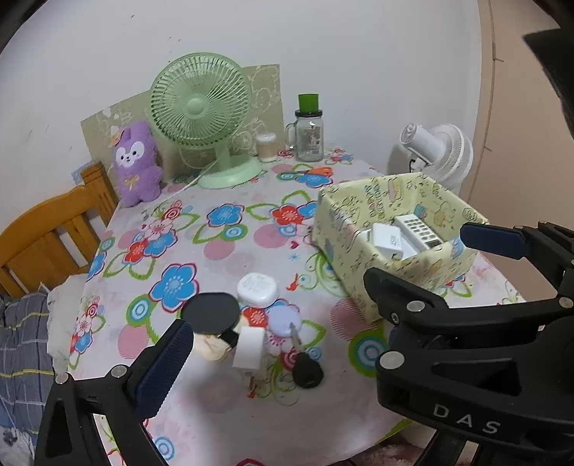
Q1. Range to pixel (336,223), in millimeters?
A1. around 262 millimetres

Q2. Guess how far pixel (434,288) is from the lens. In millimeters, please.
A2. around 251 millimetres

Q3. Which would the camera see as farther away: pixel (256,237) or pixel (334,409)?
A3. pixel (256,237)

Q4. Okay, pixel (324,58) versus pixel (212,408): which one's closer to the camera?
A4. pixel (212,408)

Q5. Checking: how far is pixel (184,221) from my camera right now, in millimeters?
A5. around 446 millimetres

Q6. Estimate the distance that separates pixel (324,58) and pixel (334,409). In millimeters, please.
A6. around 811 millimetres

